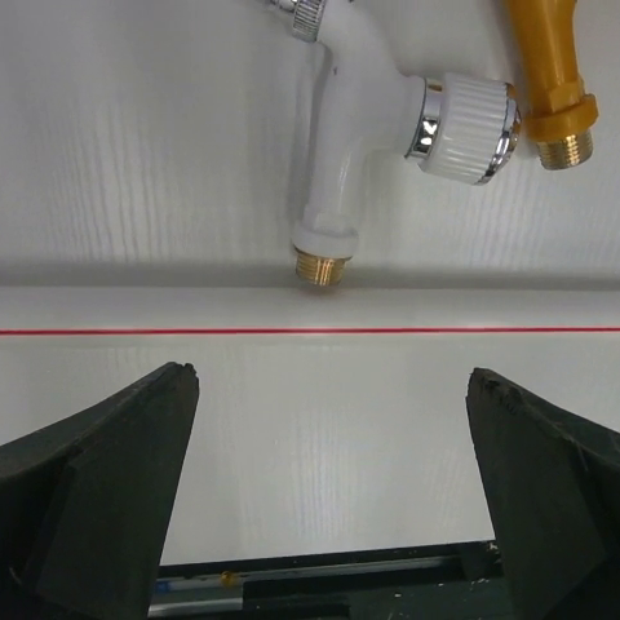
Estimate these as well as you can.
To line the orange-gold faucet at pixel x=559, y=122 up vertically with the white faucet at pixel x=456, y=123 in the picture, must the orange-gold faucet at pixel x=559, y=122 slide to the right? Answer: no
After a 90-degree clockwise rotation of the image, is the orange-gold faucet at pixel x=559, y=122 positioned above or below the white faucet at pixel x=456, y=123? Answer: below
